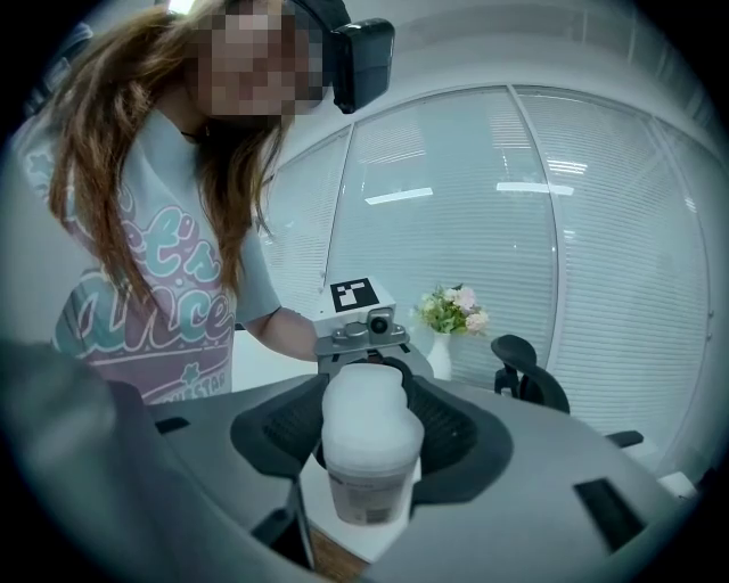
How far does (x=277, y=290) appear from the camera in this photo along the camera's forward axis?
4.240ft

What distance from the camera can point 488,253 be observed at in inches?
21.65

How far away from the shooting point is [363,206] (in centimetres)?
87.8

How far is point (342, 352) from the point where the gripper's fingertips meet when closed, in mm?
55

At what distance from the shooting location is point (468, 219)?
592 mm

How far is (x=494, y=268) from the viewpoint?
1.754 ft

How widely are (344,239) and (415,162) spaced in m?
0.555

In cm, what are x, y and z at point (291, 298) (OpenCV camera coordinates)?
(-55.3, 4.0, 117.0)

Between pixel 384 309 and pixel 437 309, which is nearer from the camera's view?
pixel 384 309

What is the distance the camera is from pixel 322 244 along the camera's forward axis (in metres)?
1.028

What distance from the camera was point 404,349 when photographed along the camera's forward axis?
0.157 meters

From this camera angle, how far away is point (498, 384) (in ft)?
0.981

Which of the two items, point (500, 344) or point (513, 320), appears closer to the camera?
point (500, 344)

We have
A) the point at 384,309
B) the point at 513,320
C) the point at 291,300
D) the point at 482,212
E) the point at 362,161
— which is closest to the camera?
the point at 384,309

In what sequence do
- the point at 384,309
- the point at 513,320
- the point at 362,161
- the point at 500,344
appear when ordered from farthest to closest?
the point at 362,161 → the point at 513,320 → the point at 500,344 → the point at 384,309

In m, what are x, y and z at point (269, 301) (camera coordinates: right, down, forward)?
(-0.183, 0.015, 0.292)

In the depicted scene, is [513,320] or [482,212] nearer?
[513,320]

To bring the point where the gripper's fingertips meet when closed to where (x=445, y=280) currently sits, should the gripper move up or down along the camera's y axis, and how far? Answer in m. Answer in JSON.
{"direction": "up", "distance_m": 0.102}

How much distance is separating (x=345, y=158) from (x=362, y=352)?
1.312 metres

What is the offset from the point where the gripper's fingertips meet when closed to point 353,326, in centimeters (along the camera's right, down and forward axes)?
(-0.8, -1.9, 6.8)

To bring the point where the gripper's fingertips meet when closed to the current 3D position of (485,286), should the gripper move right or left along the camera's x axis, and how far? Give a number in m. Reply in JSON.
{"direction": "right", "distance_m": 0.428}

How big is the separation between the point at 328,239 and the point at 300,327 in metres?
0.817

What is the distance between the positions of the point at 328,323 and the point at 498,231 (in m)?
0.684

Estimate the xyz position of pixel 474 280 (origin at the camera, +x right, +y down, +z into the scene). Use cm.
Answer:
(38.8, -4.6, 57.2)

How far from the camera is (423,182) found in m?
0.703

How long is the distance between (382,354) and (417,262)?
1.991ft

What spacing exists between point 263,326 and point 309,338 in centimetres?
9.4
